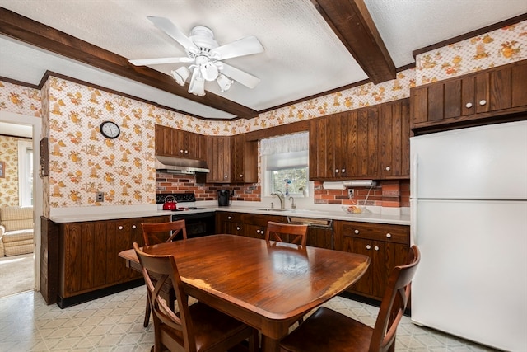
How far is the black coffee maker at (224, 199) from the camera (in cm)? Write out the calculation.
Edges: (223, 189), (223, 206)
Real span ≈ 32.6 cm
Span in pixels = 206 - 189 = 17 px
Focal length ≈ 250 px
Depth = focal length * real span / span in pixels = 250 * 32.6 / 17 = 479.4 cm
